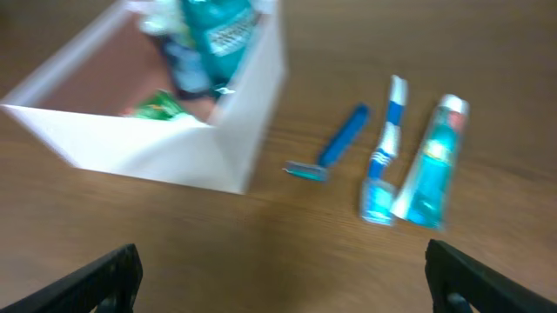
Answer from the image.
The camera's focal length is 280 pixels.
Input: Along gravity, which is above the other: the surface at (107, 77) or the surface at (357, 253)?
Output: surface at (107, 77)
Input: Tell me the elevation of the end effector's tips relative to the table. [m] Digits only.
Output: 0.129
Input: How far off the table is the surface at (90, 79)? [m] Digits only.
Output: 0.059
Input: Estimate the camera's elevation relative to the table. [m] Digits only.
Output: 0.225
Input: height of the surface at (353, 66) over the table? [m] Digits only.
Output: 0.000
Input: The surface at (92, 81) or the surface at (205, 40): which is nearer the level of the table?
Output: surface at (92, 81)
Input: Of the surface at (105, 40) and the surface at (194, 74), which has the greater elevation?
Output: surface at (105, 40)
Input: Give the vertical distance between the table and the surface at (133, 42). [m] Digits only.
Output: 0.053
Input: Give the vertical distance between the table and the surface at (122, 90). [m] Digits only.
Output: 0.019
